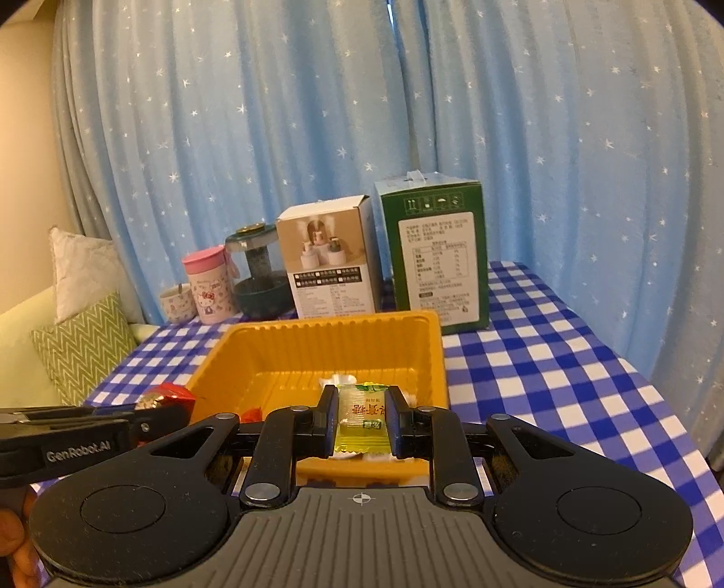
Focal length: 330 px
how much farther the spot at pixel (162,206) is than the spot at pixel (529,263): 11.7 inches
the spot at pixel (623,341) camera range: 26.8 inches
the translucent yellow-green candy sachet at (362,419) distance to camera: 4.8 inches
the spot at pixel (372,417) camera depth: 4.8 inches
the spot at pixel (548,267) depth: 27.2 inches
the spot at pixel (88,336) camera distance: 36.6 inches
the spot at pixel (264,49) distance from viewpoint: 24.3 inches
